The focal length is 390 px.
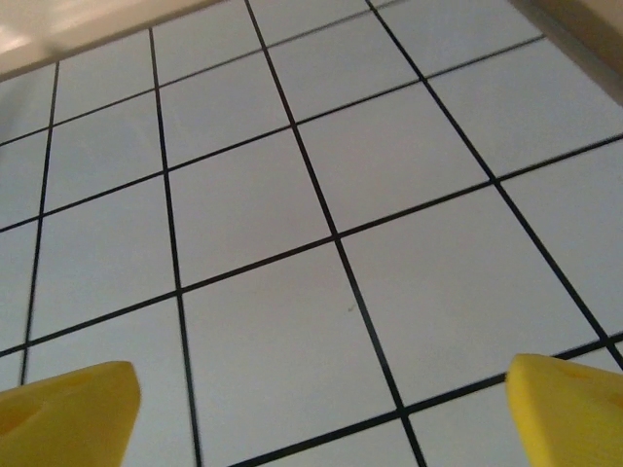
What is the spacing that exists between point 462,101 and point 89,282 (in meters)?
0.28

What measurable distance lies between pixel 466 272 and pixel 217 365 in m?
0.14

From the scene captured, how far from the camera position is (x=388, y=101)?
27.7cm

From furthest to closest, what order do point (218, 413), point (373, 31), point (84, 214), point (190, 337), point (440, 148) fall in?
point (373, 31), point (84, 214), point (440, 148), point (190, 337), point (218, 413)

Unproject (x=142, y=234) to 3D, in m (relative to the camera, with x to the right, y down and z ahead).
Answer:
(-0.114, -0.002, 0.258)

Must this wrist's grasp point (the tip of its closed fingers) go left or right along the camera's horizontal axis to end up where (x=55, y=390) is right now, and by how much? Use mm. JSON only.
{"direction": "left", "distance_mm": 53}

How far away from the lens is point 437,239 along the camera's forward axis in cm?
21.8

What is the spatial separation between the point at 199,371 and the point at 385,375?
0.324 feet

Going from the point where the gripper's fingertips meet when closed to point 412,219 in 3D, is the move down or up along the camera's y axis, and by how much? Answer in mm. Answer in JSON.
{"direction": "up", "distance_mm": 45}

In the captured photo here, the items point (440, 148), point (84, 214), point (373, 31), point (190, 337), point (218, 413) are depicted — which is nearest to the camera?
point (218, 413)

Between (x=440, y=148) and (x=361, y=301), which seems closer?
(x=361, y=301)

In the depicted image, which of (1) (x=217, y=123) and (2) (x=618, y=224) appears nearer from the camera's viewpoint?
(2) (x=618, y=224)

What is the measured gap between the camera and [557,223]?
0.21 meters

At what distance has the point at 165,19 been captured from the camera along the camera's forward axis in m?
0.39

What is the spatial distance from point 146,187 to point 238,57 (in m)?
0.14

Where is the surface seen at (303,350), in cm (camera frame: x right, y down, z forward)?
(-0.4, 5.9, 20.1)

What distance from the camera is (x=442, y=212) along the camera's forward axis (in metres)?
0.23

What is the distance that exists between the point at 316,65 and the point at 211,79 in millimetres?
91

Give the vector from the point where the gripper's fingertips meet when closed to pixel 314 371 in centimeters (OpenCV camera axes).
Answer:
(0.0, 3.3, 10.2)

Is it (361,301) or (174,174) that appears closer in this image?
(361,301)

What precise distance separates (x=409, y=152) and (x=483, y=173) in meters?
0.05

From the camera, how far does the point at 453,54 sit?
28.8cm

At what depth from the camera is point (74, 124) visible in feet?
1.09

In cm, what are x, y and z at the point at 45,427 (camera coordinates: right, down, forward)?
(-4.5, 3.2, 6.5)

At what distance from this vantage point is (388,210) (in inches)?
9.18

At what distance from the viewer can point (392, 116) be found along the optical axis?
0.27 meters

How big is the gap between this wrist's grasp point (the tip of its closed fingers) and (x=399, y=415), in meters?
0.11
